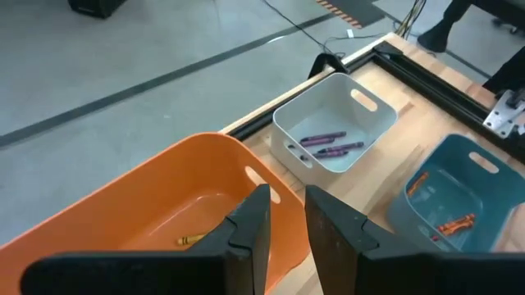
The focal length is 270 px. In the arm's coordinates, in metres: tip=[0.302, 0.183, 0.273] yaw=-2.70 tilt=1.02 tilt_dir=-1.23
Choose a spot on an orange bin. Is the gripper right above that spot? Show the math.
Orange bin: at (165, 206)
Spot straight below the gripper: below the picture
Offset right in the picture ≈ -0.108 m
Offset up in the picture ≈ 0.106 m
Picture right, in the arm's axes = (cos(yaw), sin(yaw)) = (cos(-2.70), sin(-2.70)) = (-0.904, -0.427)
Picture up, in the arm's axes = (-sin(yaw), cos(yaw)) = (0.427, -0.904)
Move = offset right × picture right + offset up × picture up = -0.108 × (-0.904, -0.427) + 0.106 × (0.427, -0.904) = (0.143, -0.050) m
New position = tip + move = (0.302, 0.183) + (0.143, -0.050) = (0.445, 0.133) m
Distance to move = √(0.143² + (-0.050)²) = 0.151 m
Lined up (within 0.02 m)? 0.151 ≥ 0.02, so no
